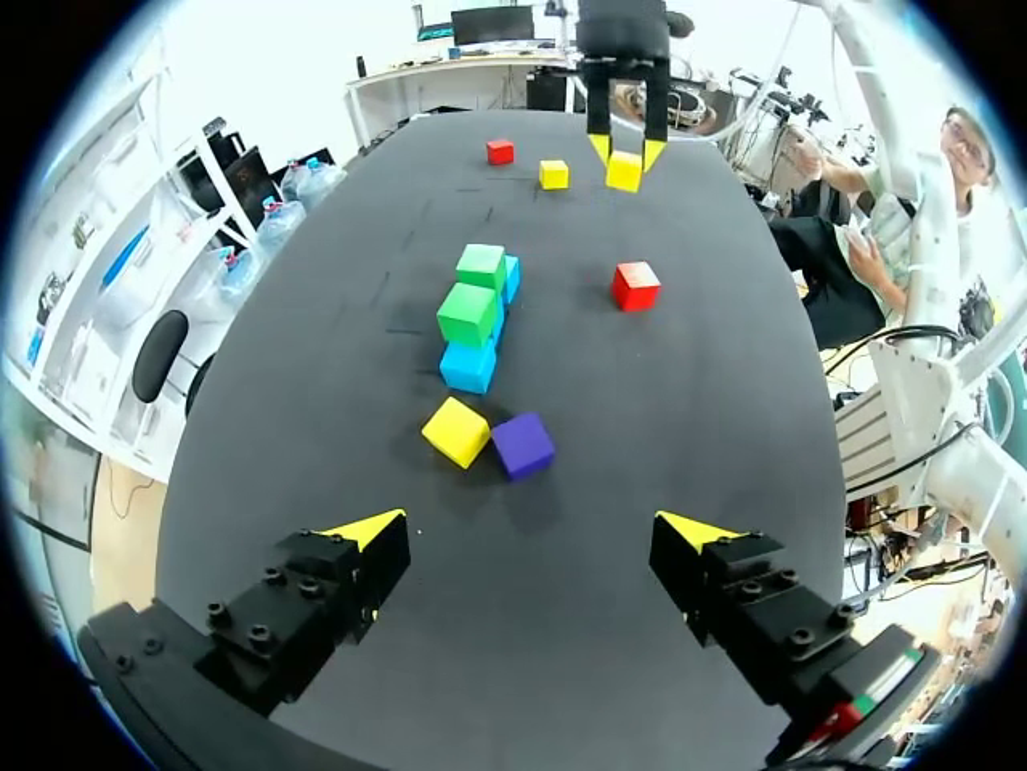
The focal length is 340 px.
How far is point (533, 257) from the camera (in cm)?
31.2
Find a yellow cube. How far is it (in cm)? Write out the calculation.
Location: (458, 432)
Edges: (435, 414), (480, 448)
Size in the image = sqrt((480 - 435)**2 + (448 - 414)**2) = 56 px
Actual size ~ 3.5 cm
Distance from the camera = focal length * actual size / size in the image = 340 * 3.5 / 56 = 21.2 cm
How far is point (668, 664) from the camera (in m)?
0.16
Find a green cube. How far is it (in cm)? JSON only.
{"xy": [469, 309], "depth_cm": 20.8}
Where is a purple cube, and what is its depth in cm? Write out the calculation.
Location: (525, 448)
Edges: (510, 419), (535, 469)
Size in the image = sqrt((535 - 510)**2 + (469 - 419)**2) = 56 px
Actual size ~ 3.4 cm
Distance from the camera = focal length * actual size / size in the image = 340 * 3.4 / 56 = 20.6 cm
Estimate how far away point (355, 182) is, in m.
0.42
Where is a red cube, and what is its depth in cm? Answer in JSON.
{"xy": [636, 285], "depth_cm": 25.5}
